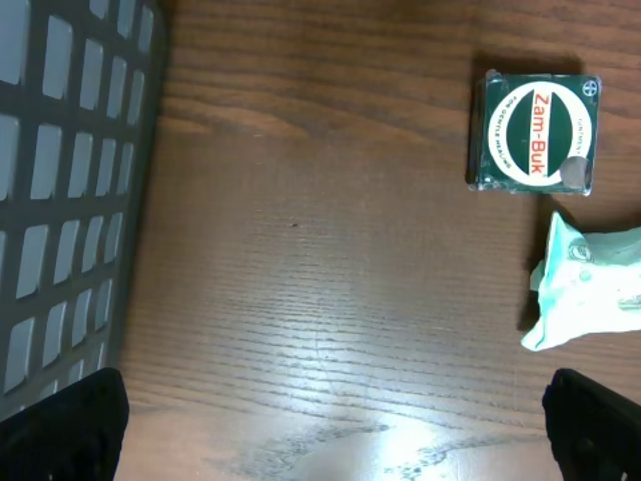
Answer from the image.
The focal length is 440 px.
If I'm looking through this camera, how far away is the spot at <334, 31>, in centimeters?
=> 26 centimeters
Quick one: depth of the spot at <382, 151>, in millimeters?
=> 262 millimeters
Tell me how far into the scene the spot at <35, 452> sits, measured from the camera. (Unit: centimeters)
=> 7 centimeters
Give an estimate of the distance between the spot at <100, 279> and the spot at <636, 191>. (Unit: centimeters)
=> 31 centimeters
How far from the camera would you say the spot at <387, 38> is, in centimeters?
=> 26 centimeters
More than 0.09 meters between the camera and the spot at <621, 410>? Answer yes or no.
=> no
